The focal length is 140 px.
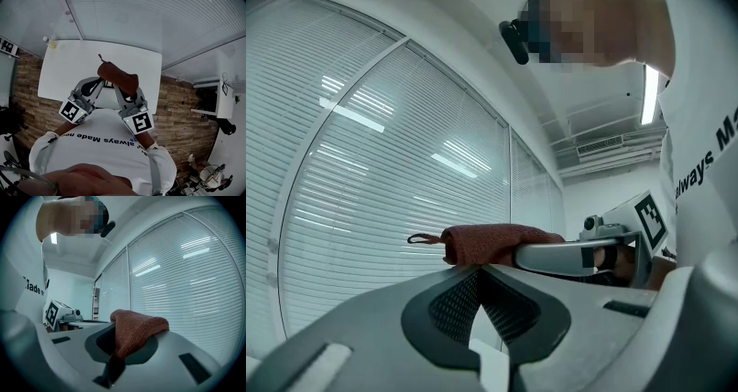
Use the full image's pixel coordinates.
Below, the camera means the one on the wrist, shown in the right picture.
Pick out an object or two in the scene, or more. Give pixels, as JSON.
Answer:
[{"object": "ceiling tube", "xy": [650, 96]}]

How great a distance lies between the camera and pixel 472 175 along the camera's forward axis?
736 millimetres

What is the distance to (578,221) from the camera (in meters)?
2.372

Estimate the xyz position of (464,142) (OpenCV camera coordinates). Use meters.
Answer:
(-0.151, -0.303, 0.734)

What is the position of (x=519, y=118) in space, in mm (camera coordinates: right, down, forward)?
(312, -868, 1423)

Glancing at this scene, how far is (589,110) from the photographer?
1.798 metres

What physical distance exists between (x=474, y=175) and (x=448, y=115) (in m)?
0.369

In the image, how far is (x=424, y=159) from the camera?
0.538 metres

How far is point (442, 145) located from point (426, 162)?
0.137m

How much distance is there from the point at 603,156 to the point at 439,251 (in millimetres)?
2905

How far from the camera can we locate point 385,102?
0.417 meters

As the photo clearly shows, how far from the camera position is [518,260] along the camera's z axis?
0.123 meters

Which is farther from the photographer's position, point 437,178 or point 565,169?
point 565,169

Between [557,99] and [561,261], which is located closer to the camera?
[561,261]

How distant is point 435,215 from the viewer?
531mm

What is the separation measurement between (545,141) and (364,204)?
2.437 meters

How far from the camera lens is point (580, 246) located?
10.5cm

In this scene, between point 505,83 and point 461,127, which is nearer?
point 461,127
